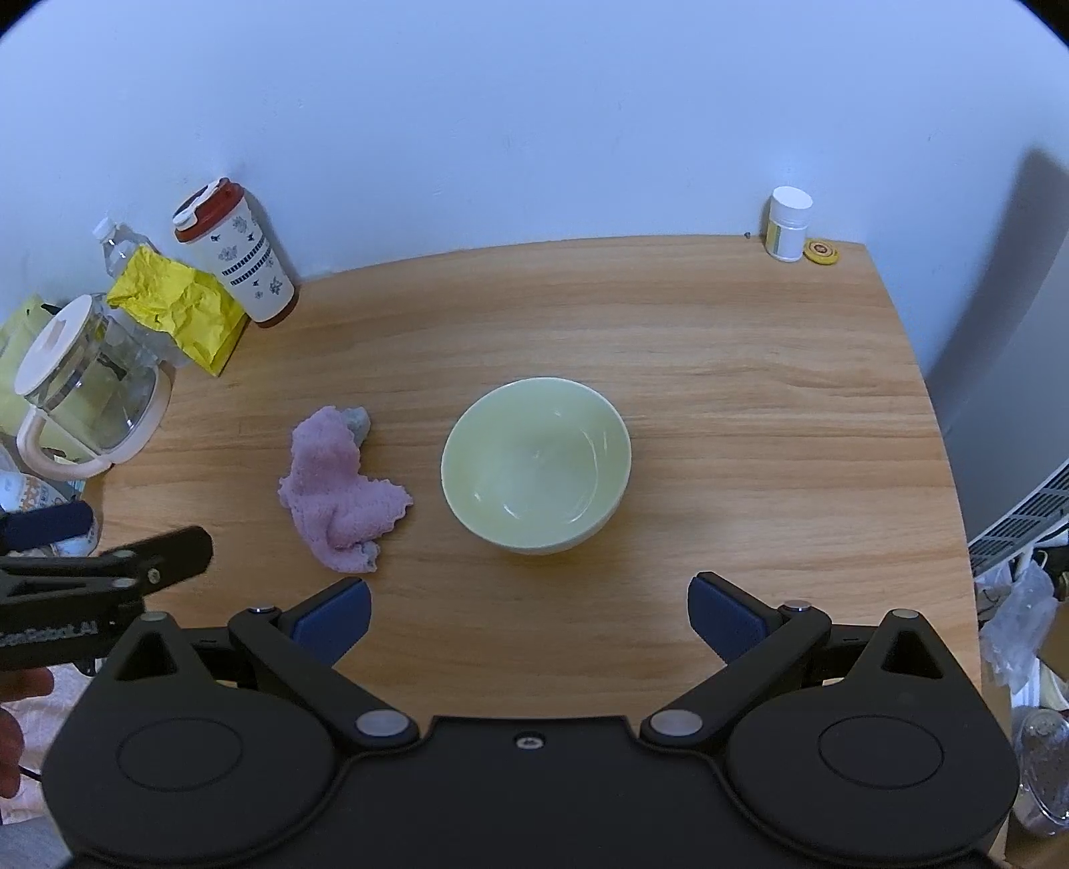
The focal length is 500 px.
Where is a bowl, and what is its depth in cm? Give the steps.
Position in the image: (536, 462)
Edges: (453, 427), (620, 499)
Span in the image = √((620 - 453)² + (499 - 427)²) = 182 px
Real span ≈ 11.4 cm
Depth = focal length · real span / span in the image = 500 · 11.4 / 182 = 31.3 cm
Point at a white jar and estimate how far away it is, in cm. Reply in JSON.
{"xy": [788, 209], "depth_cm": 35.3}
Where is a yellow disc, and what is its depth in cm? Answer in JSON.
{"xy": [822, 251], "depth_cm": 39.6}
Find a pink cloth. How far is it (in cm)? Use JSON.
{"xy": [339, 511], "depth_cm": 34.1}
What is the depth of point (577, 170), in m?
0.395
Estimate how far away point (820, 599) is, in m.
0.273
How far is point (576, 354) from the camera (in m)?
0.402
